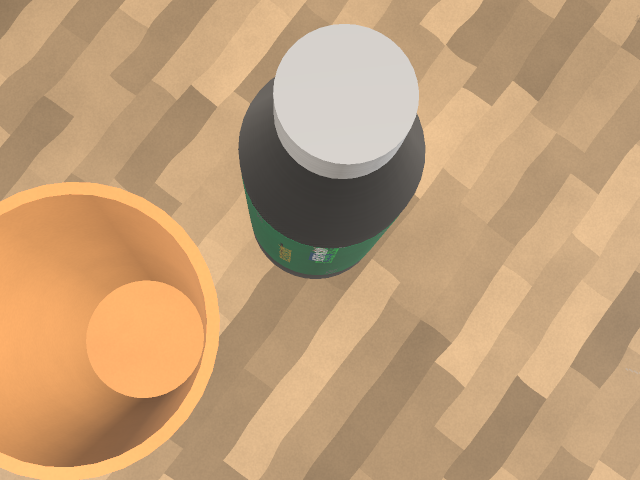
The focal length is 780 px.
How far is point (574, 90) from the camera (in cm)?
30.8
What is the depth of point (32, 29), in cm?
30.0
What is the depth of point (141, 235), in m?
0.214
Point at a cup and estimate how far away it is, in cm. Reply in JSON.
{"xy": [97, 330], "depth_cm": 28.0}
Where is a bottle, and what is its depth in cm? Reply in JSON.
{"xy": [331, 150], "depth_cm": 15.7}
